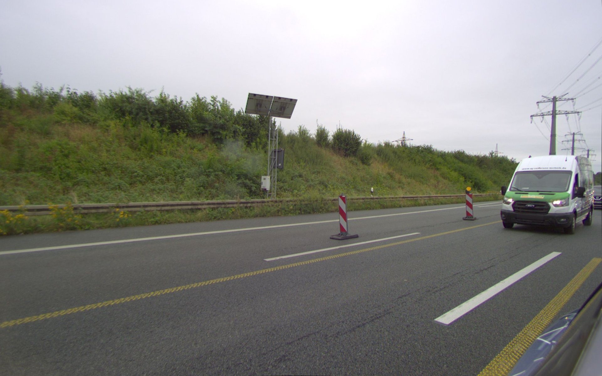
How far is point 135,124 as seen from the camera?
19720 millimetres

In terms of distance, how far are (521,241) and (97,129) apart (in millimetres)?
19984

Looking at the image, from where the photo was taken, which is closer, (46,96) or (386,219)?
(386,219)

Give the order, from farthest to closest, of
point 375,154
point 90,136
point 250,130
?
1. point 375,154
2. point 250,130
3. point 90,136

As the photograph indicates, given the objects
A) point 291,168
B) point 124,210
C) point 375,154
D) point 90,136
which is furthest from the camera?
point 375,154

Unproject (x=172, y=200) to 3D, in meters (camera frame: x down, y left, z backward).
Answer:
(0.67, 5.42, -13.51)

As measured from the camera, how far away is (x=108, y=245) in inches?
291

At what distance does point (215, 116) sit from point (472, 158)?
5194cm

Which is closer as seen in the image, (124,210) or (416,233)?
(416,233)

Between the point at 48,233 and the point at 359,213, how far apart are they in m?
12.5

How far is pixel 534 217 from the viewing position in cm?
1021

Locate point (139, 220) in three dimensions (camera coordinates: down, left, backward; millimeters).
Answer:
(1234, 5597, -11025)

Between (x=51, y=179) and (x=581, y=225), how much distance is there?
21.9 m

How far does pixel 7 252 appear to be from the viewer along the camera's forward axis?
259 inches

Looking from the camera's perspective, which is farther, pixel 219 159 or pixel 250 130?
pixel 250 130

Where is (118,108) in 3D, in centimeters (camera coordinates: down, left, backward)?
(-443, 1087, -1892)

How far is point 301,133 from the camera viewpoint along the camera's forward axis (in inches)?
1263

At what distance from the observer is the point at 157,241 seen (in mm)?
7982

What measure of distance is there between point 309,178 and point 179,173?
942cm

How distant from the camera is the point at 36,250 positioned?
672cm

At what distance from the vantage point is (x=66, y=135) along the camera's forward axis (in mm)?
16867

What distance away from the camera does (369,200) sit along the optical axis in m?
20.4

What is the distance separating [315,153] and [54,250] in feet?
74.6
